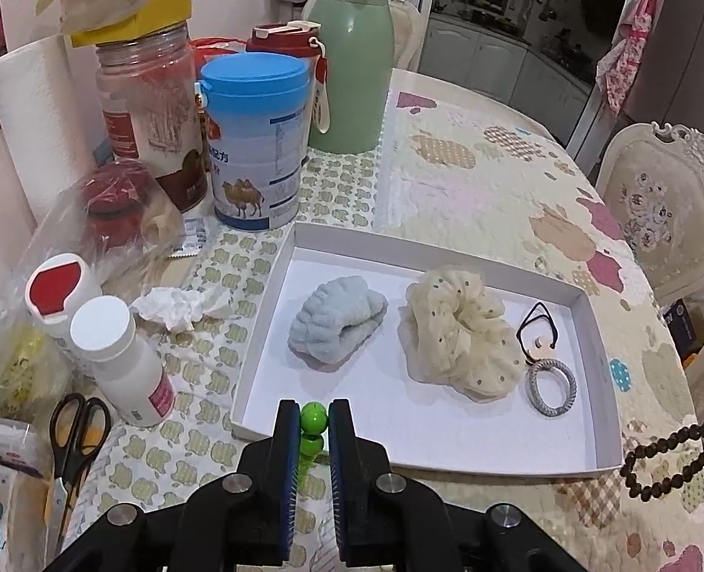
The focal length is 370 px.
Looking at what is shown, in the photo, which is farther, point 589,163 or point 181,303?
point 589,163

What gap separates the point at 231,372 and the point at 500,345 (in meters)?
0.229

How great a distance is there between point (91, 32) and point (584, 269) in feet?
2.093

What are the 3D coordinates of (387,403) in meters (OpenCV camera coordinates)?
(0.029, 0.093, 0.285)

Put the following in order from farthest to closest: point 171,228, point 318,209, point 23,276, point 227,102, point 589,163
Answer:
1. point 589,163
2. point 318,209
3. point 171,228
4. point 227,102
5. point 23,276

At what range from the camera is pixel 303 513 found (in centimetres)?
22.3

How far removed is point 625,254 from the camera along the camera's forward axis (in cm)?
50.5

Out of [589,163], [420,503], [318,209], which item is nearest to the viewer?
[420,503]

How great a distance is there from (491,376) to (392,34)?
0.443 m

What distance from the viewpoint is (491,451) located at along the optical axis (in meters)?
0.271

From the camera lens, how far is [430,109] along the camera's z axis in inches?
27.57

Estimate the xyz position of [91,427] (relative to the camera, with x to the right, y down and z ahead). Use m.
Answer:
(-0.206, 0.110, 0.227)

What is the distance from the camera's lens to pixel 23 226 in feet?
0.912

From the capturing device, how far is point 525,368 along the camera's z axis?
1.073ft

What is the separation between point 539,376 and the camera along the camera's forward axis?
32.4 centimetres

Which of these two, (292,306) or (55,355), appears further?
(292,306)

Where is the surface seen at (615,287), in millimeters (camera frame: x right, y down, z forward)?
(385, -7, 444)

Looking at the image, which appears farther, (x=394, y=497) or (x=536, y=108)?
(x=536, y=108)

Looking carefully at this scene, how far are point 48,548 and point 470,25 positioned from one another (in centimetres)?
368.0

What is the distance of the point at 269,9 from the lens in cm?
109.0

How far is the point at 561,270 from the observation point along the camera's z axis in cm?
43.8

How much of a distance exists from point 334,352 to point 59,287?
0.204 meters

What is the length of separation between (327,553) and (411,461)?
0.093m
